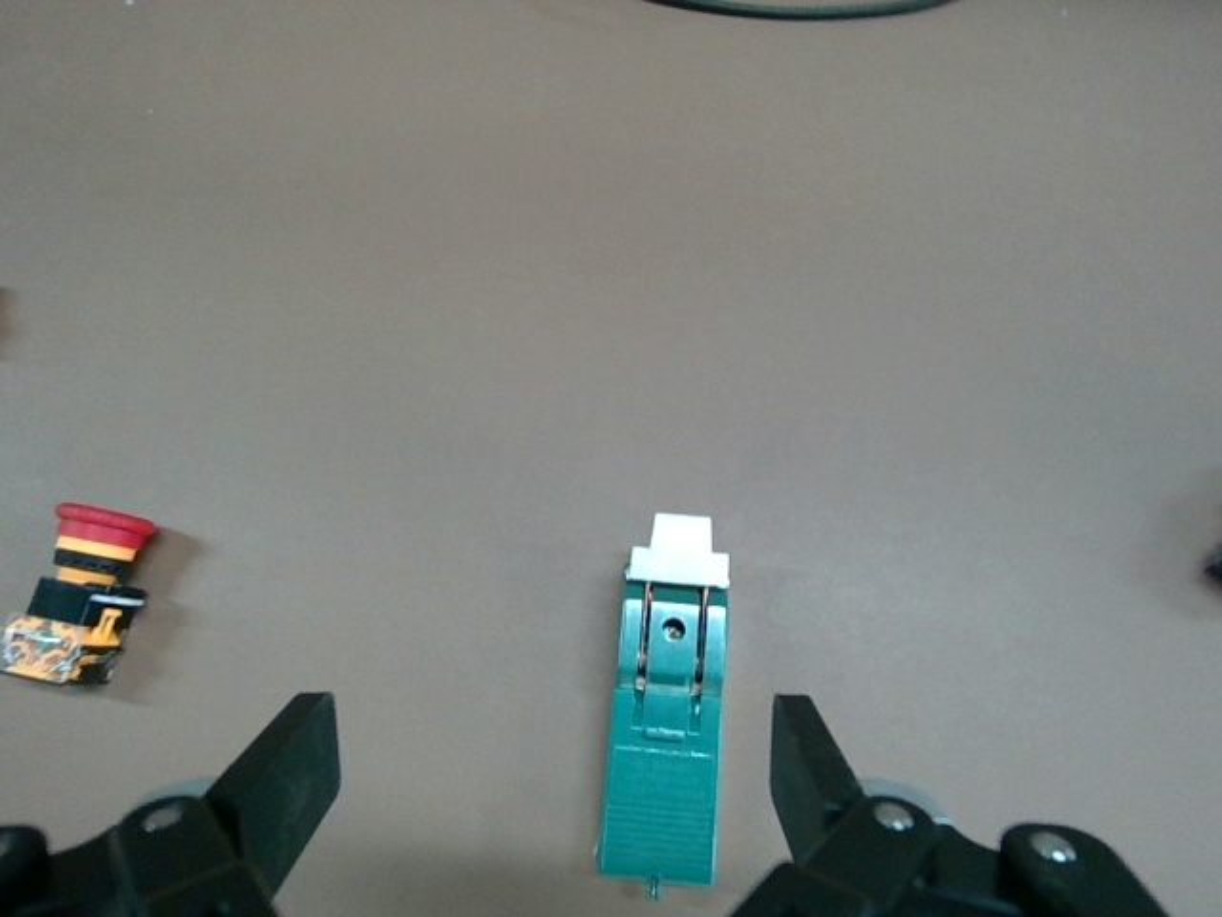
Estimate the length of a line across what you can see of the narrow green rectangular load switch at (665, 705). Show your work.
True size ≈ 4.1 cm
Opposite edges: (613, 703), (720, 708)
Size in pixels = √((720 − 613)² + (708 − 703)²) = 107 px
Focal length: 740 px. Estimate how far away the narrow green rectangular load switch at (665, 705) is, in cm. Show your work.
Distance = focal length × true size / size in pixels = 740 × 4.1 / 107 = 28.4 cm
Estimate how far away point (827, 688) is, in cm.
31.4
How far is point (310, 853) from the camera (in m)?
0.302
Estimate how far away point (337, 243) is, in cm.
39.4
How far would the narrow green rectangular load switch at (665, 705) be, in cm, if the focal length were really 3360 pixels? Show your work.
Distance = focal length × true size / size in pixels = 3360 × 4.1 / 107 = 128.7 cm
